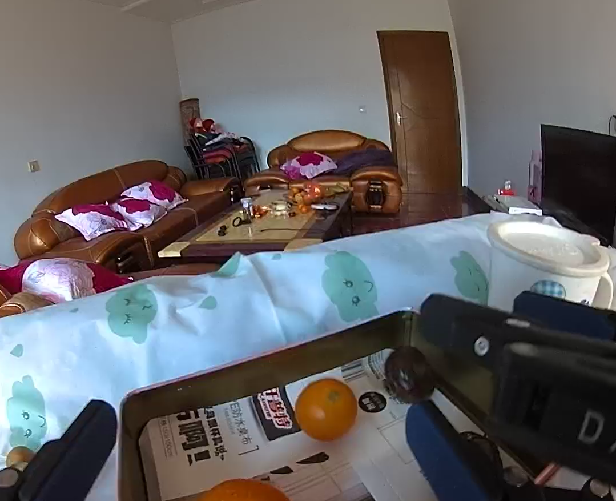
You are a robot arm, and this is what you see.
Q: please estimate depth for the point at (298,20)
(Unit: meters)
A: Close to 3.70 metres.
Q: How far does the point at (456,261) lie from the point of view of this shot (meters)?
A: 0.31 metres, roughly.
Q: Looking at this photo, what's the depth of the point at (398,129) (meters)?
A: That's 4.04 metres.
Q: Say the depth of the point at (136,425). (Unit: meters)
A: Roughly 0.17 metres.
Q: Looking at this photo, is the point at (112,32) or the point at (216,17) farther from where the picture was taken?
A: I think the point at (216,17).
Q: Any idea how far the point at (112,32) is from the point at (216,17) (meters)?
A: Estimated: 1.45 metres.
